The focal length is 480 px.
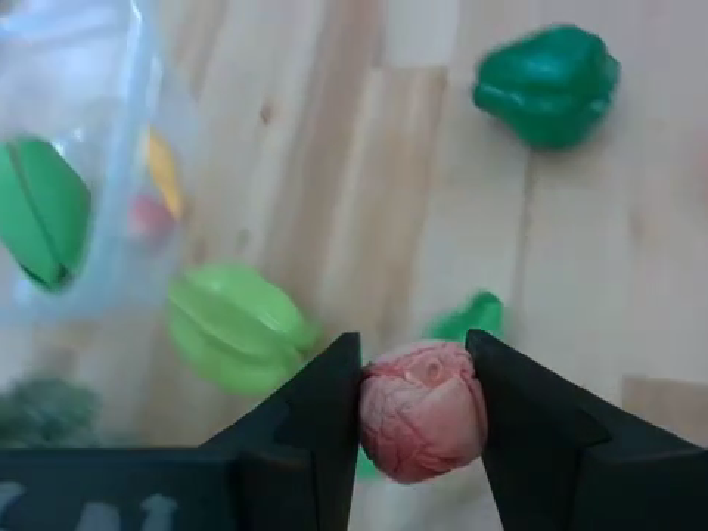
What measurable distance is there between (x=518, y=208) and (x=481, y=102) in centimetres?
5.0

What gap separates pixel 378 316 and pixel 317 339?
3.1 cm

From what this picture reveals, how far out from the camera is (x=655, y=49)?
21.6 cm

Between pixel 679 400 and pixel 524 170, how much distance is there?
11.2cm

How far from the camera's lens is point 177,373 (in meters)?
0.240

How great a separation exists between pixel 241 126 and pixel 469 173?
138 millimetres

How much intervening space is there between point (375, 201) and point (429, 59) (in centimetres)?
8.5

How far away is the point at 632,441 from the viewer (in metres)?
0.057

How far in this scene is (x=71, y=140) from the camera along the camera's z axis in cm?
32.5

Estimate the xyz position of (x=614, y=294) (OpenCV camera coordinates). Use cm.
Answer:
(10.5, 1.2, 18.8)

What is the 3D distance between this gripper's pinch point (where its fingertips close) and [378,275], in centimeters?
11.6

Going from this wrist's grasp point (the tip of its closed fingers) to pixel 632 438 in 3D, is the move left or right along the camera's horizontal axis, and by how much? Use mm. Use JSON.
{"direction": "right", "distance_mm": 21}

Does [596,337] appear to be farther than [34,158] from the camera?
No

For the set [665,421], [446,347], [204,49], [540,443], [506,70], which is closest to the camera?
[540,443]

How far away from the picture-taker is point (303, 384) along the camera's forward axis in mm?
78

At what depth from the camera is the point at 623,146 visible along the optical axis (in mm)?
206

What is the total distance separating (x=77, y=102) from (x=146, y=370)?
209 millimetres

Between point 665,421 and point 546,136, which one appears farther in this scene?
point 546,136

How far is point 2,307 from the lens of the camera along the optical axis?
29.3cm

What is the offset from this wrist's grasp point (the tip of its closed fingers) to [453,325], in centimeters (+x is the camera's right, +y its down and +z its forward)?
(2.3, 0.2, 6.5)

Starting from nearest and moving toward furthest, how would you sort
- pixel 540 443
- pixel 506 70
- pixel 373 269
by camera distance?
pixel 540 443 < pixel 506 70 < pixel 373 269

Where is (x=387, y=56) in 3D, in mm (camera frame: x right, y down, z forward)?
(18, -115, 264)

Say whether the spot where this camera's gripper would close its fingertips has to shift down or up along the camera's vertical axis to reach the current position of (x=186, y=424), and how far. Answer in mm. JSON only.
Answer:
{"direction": "down", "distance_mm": 56}

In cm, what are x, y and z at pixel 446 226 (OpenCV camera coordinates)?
(4.3, -1.8, 22.1)

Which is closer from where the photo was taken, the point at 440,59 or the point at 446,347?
the point at 446,347

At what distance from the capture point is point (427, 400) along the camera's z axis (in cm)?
8.5

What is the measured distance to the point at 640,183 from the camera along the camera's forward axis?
0.651ft
